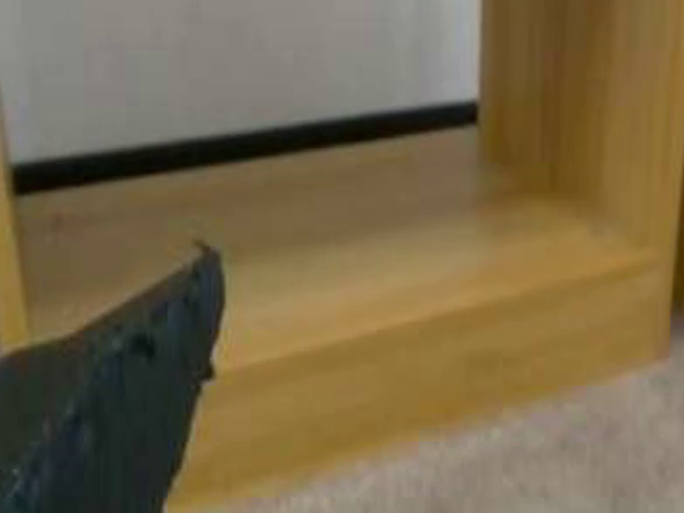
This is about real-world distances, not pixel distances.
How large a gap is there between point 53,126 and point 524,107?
0.636 meters

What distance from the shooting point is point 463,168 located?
101.0cm

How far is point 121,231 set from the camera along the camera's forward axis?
88.7 centimetres

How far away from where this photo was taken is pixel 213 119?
128.8 centimetres

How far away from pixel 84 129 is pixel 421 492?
28.94 inches

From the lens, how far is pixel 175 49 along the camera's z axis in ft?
4.088

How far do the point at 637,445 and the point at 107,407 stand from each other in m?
0.701

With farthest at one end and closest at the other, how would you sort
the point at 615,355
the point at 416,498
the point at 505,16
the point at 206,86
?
the point at 206,86
the point at 505,16
the point at 615,355
the point at 416,498

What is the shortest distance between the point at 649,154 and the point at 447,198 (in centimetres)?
24.1

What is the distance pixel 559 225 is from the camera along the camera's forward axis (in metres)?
0.867

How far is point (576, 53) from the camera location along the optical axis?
34.93 inches

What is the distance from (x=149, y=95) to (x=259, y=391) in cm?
64.9

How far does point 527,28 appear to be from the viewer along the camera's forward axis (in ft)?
3.221

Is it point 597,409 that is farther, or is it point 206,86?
point 206,86

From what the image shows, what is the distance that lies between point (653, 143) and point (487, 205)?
203 mm

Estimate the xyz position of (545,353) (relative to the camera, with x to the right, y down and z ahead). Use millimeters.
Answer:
(191, 68, 775)

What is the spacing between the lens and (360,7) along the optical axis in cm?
131.7

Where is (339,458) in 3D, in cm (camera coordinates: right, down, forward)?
(0.0, 12.8, 72.5)

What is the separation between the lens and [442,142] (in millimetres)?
1097

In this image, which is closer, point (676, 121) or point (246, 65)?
point (676, 121)

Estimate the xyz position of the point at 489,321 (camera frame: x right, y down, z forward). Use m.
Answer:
(0.132, 0.044, 0.742)

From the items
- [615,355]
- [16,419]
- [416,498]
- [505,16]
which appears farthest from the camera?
[505,16]

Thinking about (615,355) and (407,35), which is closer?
(615,355)
